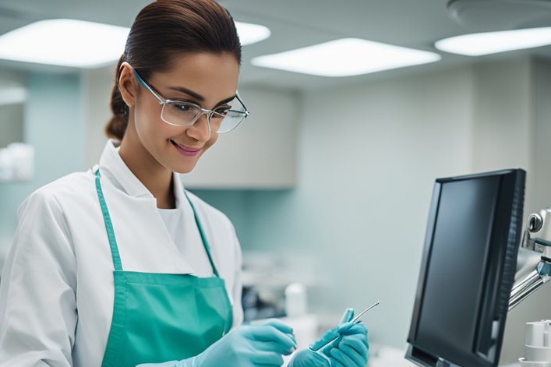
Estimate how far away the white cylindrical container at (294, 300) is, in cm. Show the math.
Edge pixels: (295, 282), (295, 317)
Real span: about 12.4 cm
Span in pixels = 317 - 282 = 35 px
Focal length: about 800 px
Depth = focal length * real span / span in pixels = 800 * 12.4 / 35 = 283.4 cm
